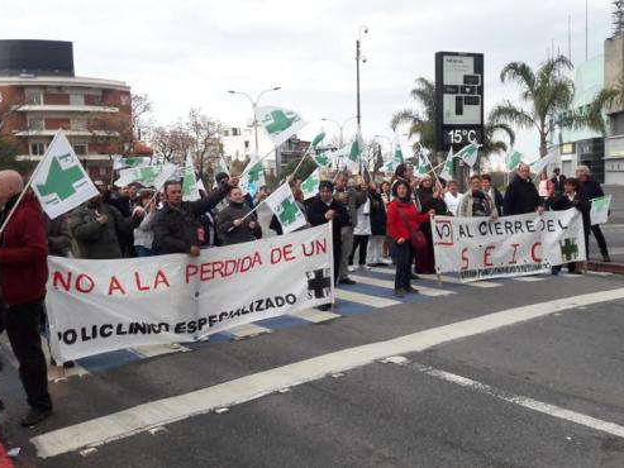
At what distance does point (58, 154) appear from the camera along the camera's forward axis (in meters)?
5.43

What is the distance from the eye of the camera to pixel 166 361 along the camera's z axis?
21.4ft

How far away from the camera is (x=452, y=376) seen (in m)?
5.65

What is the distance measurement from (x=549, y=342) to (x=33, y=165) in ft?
221

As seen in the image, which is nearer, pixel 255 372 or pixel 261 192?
pixel 255 372

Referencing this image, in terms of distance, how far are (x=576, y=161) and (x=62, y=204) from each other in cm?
6143

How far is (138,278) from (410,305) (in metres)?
3.82

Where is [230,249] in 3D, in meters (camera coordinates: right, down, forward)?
(-0.97, 0.19, 7.56)

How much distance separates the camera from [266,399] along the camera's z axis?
528 cm

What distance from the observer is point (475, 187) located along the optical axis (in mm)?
10966

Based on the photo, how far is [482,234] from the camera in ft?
34.9

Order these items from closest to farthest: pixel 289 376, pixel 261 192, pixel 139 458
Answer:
pixel 139 458 → pixel 289 376 → pixel 261 192

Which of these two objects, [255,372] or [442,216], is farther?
[442,216]

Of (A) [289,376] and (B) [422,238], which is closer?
(A) [289,376]

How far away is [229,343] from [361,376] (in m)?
1.94

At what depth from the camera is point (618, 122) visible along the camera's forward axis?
4961 cm

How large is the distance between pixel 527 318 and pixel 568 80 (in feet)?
79.0

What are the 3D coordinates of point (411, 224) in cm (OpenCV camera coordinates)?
(150, -14, 952)

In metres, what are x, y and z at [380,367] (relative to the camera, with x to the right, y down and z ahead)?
(0.65, 1.26, 5.99)

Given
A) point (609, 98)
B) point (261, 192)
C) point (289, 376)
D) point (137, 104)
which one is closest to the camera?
point (289, 376)

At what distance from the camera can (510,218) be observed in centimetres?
1092

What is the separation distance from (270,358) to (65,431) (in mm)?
2220

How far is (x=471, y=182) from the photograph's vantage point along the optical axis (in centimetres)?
1108
